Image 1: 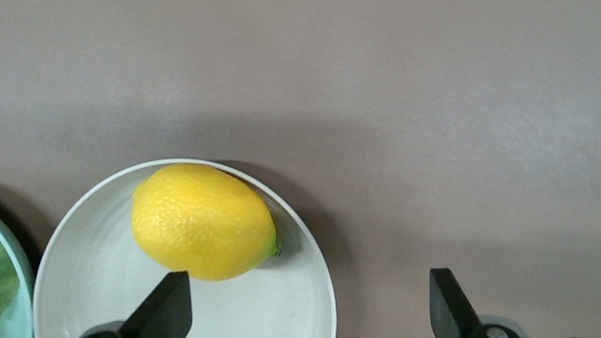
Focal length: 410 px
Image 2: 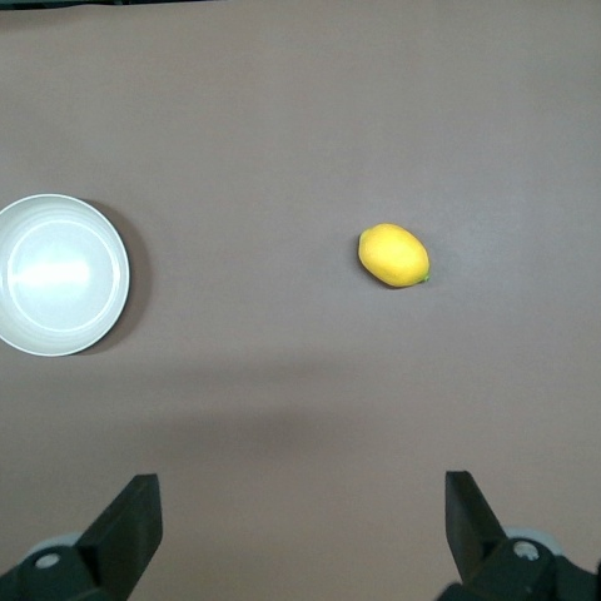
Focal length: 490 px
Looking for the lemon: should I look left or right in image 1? left
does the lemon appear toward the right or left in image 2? right
